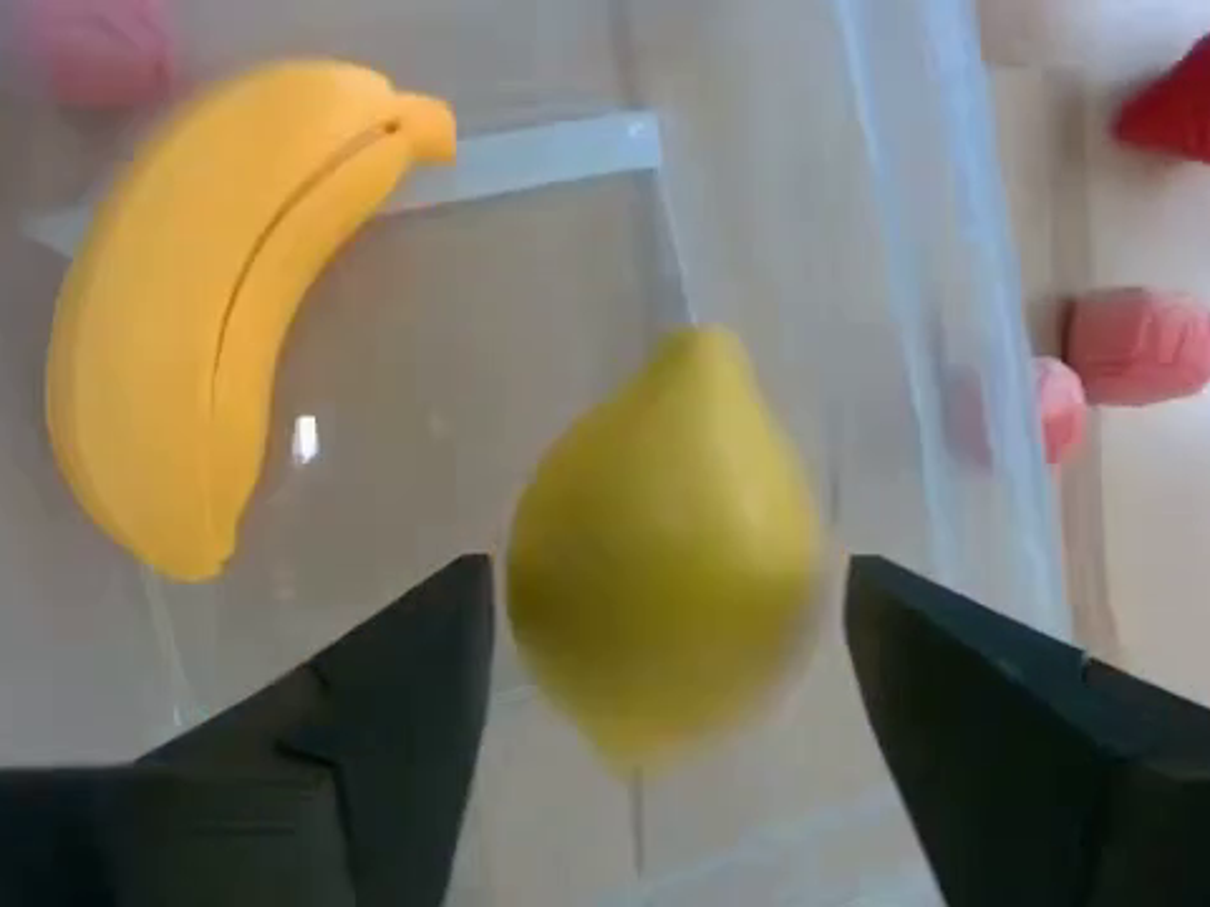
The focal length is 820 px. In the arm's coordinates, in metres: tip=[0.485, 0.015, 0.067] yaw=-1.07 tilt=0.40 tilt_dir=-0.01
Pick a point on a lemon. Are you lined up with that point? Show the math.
Lemon: pixel (664, 568)
Where the gripper would land: (694, 595)
Gap right in the picture ≈ -0.006 m
Gap up in the picture ≈ 0.004 m
Picture right, in the arm's axes = (cos(yaw), sin(yaw)) = (cos(-1.07), sin(-1.07)) = (0.480, -0.877)
Picture up, in the arm's axes = (-sin(yaw), cos(yaw)) = (0.877, 0.480)
Move = gap right × picture right + gap up × picture up = -0.006 × (0.480, -0.877) + 0.004 × (0.877, 0.480) = (0.001, 0.007) m
Goal = tip + move = (0.485, 0.015) + (0.001, 0.007) = (0.486, 0.022) m
Distance to move = √(0.001² + 0.007²) = 0.007 m
Lined up (within 0.02 m)? 0.007 < 0.02, so yes
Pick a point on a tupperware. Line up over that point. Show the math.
Tupperware: pixel (918, 328)
Where the gripper would land: (694, 595)
Gap right in the picture ≈ 0.078 m
Gap up in the picture ≈ 0.049 m
Picture right, in the arm's axes = (cos(yaw), sin(yaw)) = (cos(-1.07), sin(-1.07)) = (0.480, -0.877)
Picture up, in the arm's axes = (-sin(yaw), cos(yaw)) = (0.877, 0.480)
Move = gap right × picture right + gap up × picture up = 0.078 × (0.480, -0.877) + 0.049 × (0.877, 0.480) = (0.080, -0.045) m
Goal = tip + move = (0.485, 0.015) + (0.080, -0.045) = (0.565, -0.030) m
Distance to move = √(0.080² + (-0.045)²) = 0.092 m
Already lined up (within 0.02 m)? 0.092 ≥ 0.02, so no
